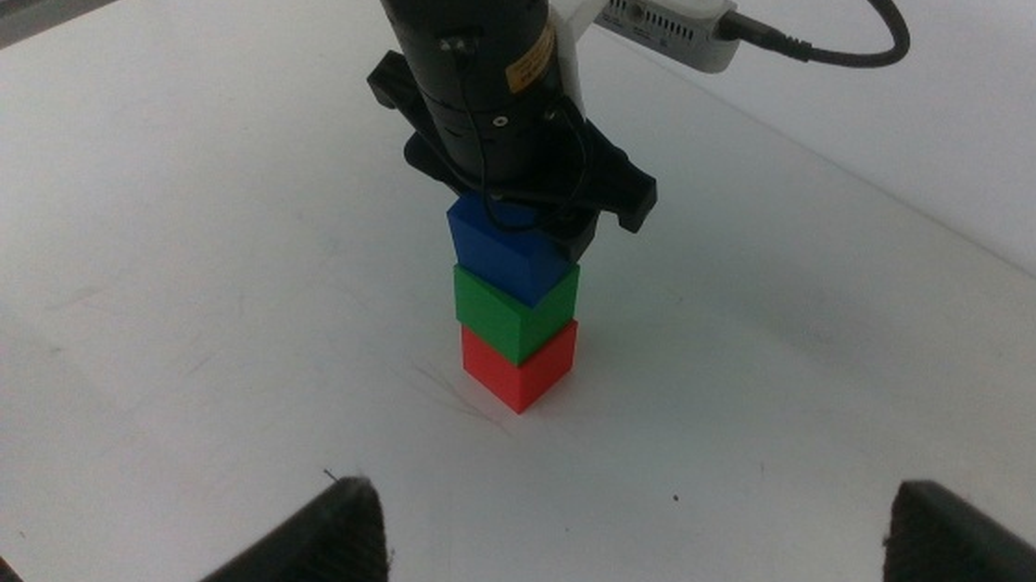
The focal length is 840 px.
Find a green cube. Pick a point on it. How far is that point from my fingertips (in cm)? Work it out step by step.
Where the fingertips would meet: pixel (632, 541), depth ≈ 11.9 cm
Green cube: pixel (516, 327), depth ≈ 45.1 cm
Ahead = object depth − fingertip depth = 45.1 − 11.9 = 33.2 cm
Right of the fingertips ≈ -4.2 cm
Down from the fingertips ≈ -2.6 cm
Total distance = √(ahead² + right² + down²) = √(33.2² + (-4.2)² + (-2.6)²) = 33.6 cm
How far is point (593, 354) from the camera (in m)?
0.55
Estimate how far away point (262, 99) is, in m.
0.67
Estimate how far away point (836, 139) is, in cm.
69.6
